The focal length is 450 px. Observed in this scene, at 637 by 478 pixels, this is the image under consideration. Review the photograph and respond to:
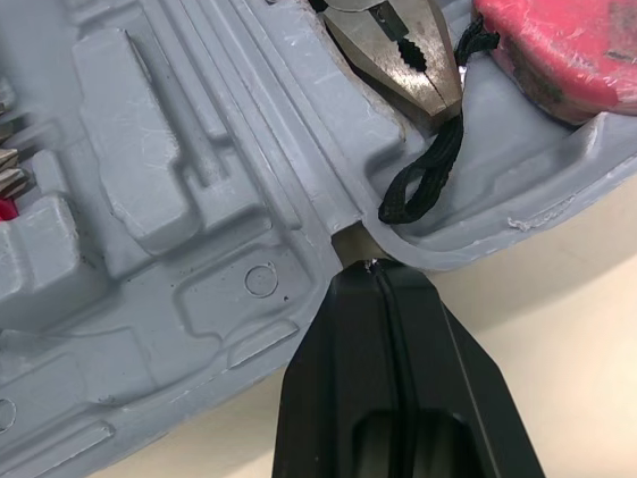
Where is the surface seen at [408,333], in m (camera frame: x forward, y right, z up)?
(0.068, 0.014, -0.014)

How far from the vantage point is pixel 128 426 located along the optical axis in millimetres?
89

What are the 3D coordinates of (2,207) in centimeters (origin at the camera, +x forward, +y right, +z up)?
(11.6, -8.2, 0.8)

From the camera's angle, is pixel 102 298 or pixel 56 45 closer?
pixel 102 298

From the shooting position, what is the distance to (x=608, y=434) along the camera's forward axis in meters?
0.104

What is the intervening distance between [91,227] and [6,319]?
0.094ft

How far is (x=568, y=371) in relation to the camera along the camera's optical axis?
0.356 feet

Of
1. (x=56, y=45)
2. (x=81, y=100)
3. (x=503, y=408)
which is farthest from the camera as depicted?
(x=56, y=45)

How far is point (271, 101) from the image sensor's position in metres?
0.111

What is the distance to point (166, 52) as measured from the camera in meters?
0.123

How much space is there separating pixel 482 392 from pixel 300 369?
0.027 metres

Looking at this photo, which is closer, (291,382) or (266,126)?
(291,382)

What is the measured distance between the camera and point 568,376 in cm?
10.8

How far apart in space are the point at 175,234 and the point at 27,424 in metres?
0.059

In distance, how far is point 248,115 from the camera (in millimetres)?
107

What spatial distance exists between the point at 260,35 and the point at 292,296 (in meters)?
0.068

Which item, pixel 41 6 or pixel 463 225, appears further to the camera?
pixel 41 6

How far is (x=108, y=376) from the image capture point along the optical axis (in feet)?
0.361

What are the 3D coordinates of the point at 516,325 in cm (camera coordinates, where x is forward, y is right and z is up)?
(11.3, 5.1, -2.2)

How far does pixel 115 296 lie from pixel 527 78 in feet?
0.392

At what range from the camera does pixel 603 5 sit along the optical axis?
10.0 centimetres

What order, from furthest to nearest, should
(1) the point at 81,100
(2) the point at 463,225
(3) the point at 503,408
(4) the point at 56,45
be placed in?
1. (4) the point at 56,45
2. (1) the point at 81,100
3. (2) the point at 463,225
4. (3) the point at 503,408

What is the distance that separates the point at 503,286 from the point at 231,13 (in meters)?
0.104
